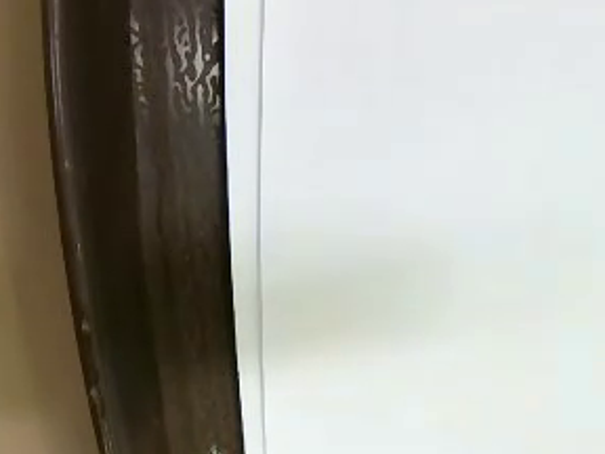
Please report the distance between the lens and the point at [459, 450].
234 mm.
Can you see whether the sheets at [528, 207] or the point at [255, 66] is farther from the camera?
The sheets at [528, 207].
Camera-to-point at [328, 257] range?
196 mm.
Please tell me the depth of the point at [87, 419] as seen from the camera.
194 mm.
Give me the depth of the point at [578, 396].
248 mm.
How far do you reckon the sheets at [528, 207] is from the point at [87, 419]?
137 mm.
